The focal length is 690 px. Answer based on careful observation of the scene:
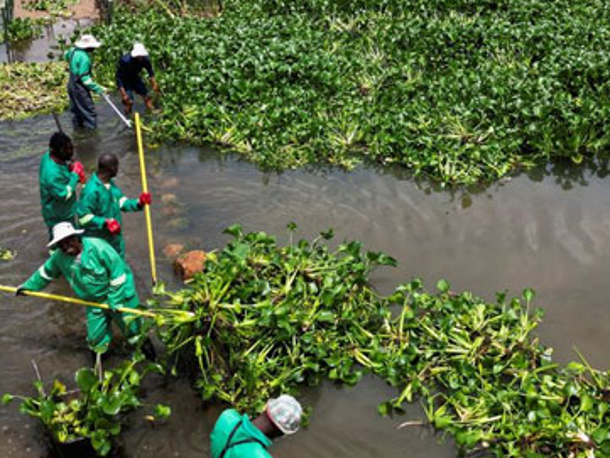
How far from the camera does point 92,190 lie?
6.27 meters

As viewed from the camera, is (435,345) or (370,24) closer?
(435,345)

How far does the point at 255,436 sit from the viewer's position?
3719 mm

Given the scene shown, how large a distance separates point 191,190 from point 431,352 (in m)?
4.61

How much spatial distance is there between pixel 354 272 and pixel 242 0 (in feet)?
34.3

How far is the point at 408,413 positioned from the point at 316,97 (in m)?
6.40

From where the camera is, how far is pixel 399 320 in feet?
20.7

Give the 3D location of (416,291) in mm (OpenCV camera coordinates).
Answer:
(1087, 606, 6625)

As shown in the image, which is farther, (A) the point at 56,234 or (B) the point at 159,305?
(B) the point at 159,305

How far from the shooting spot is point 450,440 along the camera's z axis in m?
5.36

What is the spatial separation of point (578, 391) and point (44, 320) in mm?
4936

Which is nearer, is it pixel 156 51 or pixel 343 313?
pixel 343 313

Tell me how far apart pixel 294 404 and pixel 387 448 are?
79.4 inches

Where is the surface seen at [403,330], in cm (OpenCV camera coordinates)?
(90, 93, 627)

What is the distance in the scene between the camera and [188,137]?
10537 millimetres

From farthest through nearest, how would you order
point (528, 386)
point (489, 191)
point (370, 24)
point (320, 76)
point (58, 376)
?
point (370, 24)
point (320, 76)
point (489, 191)
point (58, 376)
point (528, 386)

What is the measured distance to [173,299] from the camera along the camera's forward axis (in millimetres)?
6020

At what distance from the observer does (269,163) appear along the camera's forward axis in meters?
9.80

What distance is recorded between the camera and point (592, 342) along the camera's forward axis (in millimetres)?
6202

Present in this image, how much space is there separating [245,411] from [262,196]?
3953 mm

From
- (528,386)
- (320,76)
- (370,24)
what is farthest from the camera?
(370,24)

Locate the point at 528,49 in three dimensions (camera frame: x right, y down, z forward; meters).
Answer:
(4.01, -3.22, 12.02)

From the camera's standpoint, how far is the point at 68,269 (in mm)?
5901
